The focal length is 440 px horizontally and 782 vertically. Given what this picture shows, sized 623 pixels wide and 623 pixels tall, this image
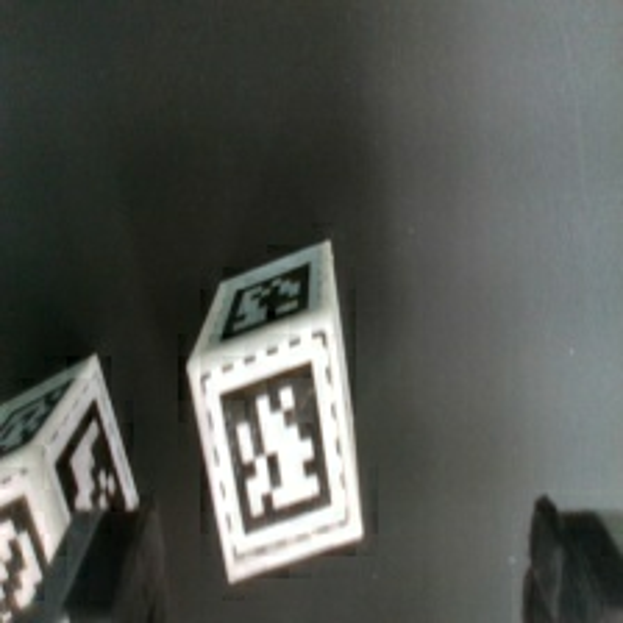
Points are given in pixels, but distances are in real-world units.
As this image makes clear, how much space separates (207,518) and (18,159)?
0.07 metres

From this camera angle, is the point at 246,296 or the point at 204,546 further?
the point at 204,546

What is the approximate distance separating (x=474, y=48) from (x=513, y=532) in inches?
3.16

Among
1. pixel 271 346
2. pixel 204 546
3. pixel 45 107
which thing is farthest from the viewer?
pixel 204 546

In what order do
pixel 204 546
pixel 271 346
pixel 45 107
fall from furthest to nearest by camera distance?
pixel 204 546 → pixel 45 107 → pixel 271 346

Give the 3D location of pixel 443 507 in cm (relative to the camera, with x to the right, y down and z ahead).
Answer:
(3.8, 3.4, 13.1)

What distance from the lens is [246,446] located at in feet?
0.31

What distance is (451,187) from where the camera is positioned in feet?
0.38

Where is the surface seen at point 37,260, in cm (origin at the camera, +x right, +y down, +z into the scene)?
(-7.5, -0.7, 11.8)

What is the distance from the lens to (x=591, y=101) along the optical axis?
11.0cm

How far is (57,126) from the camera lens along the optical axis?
112mm

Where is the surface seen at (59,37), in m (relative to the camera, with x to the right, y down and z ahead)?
(-0.063, -0.037, 0.108)

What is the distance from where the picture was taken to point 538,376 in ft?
0.41

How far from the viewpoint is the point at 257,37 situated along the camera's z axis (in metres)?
0.11

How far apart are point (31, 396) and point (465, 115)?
123 mm

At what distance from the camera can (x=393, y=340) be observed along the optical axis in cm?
12.2

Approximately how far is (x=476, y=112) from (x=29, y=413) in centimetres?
12.1

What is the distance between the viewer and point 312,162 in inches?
4.47

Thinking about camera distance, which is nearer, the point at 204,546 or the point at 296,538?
the point at 296,538

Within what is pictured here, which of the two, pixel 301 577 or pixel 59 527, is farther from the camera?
pixel 301 577

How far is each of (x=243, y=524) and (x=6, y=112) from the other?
8.4 centimetres

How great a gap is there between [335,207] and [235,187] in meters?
0.03

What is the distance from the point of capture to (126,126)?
4.42 inches
